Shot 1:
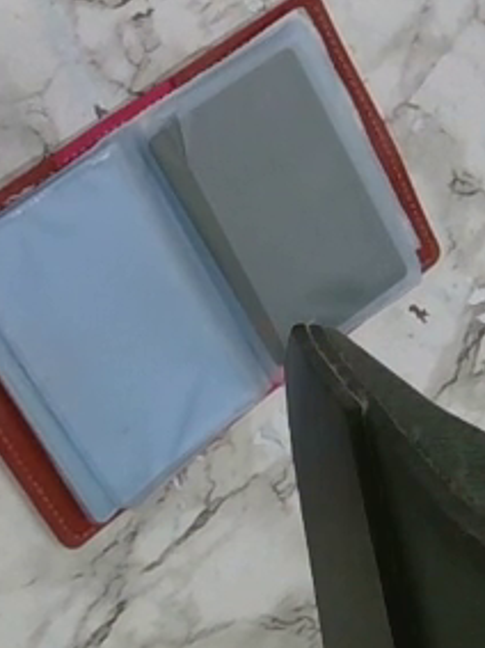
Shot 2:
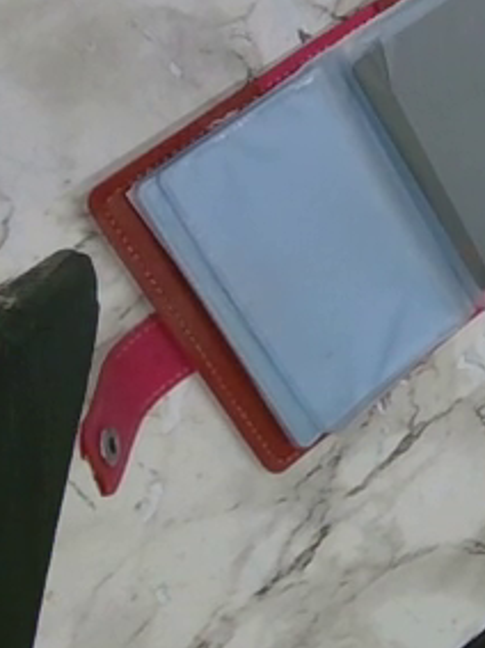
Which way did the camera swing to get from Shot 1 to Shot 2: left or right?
Left
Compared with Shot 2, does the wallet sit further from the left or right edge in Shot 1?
Right
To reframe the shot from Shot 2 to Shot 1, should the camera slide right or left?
Right
